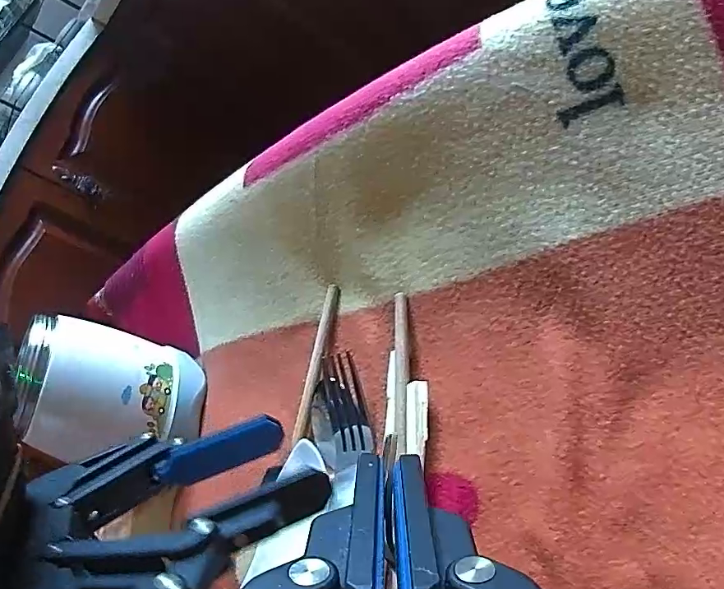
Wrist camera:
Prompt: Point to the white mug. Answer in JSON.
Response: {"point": [100, 391]}

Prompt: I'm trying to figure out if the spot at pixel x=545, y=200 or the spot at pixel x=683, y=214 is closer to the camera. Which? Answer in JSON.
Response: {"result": "spot at pixel x=683, y=214"}

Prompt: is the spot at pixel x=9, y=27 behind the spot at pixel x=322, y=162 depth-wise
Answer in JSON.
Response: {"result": true}

